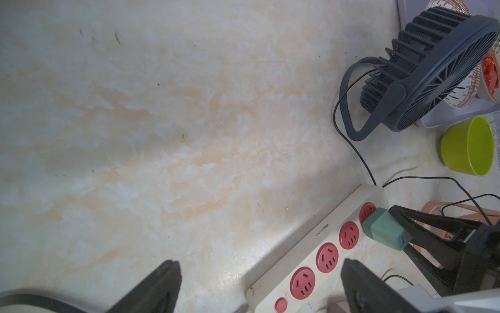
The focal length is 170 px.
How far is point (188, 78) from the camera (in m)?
0.195
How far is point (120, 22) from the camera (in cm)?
17.4
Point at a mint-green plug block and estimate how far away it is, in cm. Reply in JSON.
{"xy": [382, 228], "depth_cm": 22.1}
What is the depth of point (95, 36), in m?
0.167
